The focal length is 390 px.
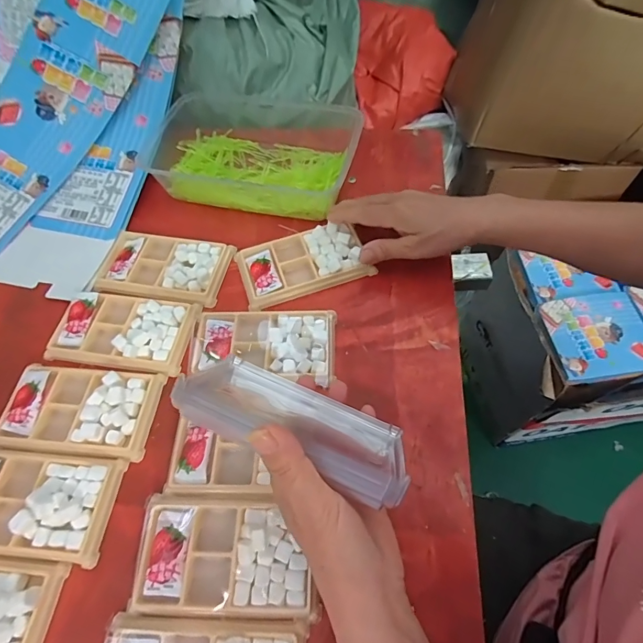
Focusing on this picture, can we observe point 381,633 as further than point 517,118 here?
No

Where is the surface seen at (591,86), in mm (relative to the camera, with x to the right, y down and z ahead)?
(489, -424, 704)

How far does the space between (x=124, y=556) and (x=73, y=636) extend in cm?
5.5

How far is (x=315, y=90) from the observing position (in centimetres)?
61.9

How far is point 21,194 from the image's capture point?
46.8 cm

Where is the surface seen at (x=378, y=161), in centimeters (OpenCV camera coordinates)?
(7.4, -20.5, 50.4)

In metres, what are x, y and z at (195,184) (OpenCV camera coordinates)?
(-0.141, -0.153, 0.443)

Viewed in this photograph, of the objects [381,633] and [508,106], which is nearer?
[381,633]

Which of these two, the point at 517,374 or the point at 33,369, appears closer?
the point at 33,369

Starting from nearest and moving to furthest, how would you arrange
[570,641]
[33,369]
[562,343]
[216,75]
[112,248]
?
[570,641] < [33,369] < [112,248] < [216,75] < [562,343]

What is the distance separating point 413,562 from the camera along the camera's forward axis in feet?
0.921

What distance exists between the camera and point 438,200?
1.219 feet

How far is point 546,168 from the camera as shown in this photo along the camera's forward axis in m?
0.827

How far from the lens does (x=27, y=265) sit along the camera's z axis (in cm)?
44.2

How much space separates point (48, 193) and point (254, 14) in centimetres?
38.4

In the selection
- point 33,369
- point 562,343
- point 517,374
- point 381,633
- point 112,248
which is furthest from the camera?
point 517,374

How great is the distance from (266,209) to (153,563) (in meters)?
0.358

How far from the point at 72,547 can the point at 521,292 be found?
724 millimetres

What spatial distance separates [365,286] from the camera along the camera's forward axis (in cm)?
40.6

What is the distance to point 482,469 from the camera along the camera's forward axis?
0.915m

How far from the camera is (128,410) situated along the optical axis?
0.345 metres

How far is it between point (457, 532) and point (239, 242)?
1.203 feet

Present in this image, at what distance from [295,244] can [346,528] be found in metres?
0.306
